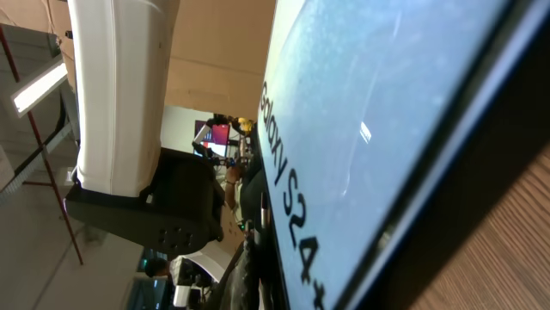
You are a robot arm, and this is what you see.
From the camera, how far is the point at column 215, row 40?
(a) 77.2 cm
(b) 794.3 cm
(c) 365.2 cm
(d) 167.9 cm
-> a
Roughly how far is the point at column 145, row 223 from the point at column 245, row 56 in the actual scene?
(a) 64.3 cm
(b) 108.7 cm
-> a
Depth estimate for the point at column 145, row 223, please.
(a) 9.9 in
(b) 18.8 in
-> a
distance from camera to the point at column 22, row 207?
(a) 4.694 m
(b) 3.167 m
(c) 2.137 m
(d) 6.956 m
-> b
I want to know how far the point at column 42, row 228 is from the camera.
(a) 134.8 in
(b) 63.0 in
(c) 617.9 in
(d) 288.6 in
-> a
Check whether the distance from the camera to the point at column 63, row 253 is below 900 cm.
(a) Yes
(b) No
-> a
